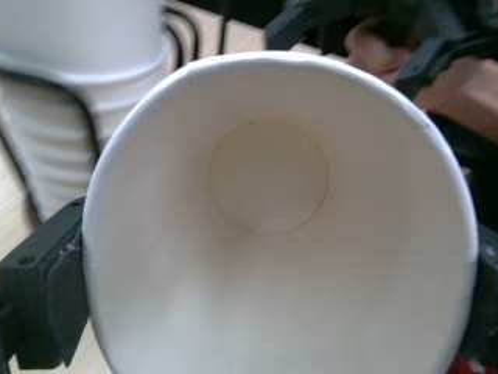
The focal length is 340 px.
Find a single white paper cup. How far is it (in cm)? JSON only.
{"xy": [276, 218], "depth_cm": 12.7}
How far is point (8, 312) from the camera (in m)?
0.06
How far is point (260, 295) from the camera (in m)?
0.11
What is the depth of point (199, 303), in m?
0.10
